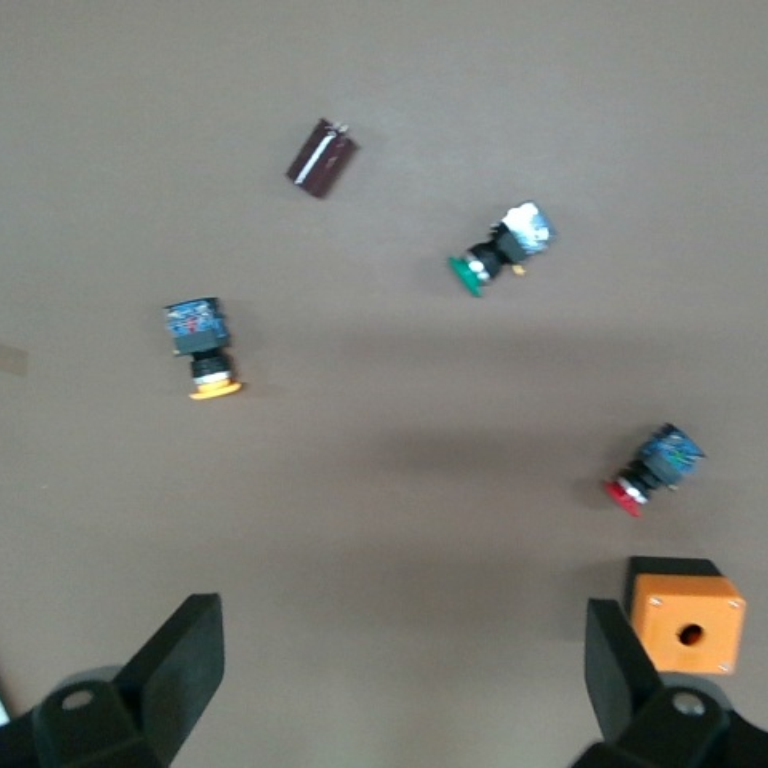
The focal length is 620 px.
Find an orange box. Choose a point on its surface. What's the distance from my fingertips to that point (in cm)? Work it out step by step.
Where the fingertips would meet: pixel (409, 612), depth ≈ 16.4 cm
Orange box: pixel (687, 616), depth ≈ 49.4 cm
Ahead = object depth − fingertip depth = 49.4 − 16.4 = 33.0 cm
Right of the fingertips ≈ 20.1 cm
Down from the fingertips ≈ 12.5 cm
Straight-line distance = √(ahead² + right² + down²) = √(33.0² + 20.1² + 12.5²) = 40.6 cm
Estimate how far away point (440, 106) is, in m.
0.465
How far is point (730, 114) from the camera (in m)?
0.461
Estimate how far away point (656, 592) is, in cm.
49.6
